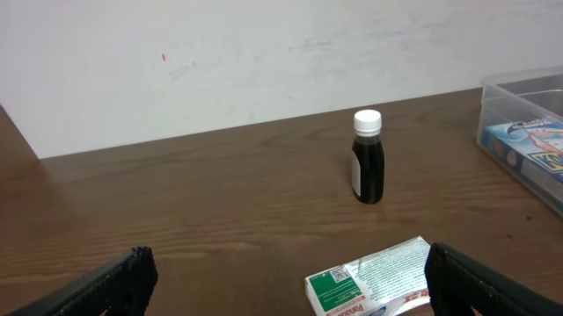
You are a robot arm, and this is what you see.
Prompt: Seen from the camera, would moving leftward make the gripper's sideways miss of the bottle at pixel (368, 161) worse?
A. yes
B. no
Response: A

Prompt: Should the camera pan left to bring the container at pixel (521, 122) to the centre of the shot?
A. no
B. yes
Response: A

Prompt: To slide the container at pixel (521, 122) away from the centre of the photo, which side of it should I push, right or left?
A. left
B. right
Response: A

